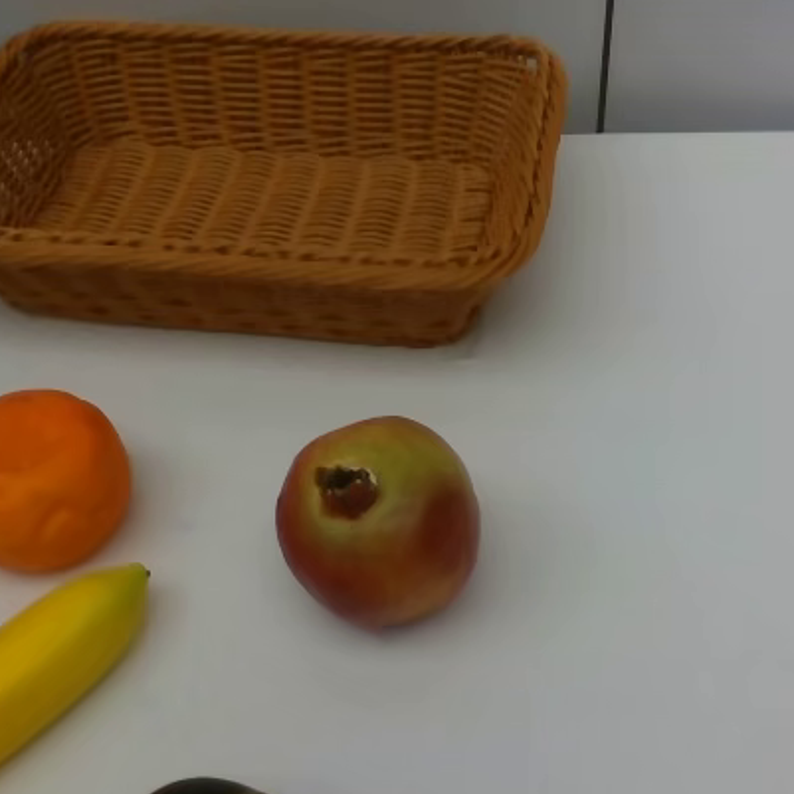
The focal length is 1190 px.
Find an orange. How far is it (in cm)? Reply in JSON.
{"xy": [32, 482], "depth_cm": 45.4}
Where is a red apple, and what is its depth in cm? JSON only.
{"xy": [375, 505], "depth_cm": 39.6}
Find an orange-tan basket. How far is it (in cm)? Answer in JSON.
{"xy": [313, 185], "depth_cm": 64.7}
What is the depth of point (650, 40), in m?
0.65
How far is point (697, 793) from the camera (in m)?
0.40
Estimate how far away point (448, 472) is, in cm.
41.0
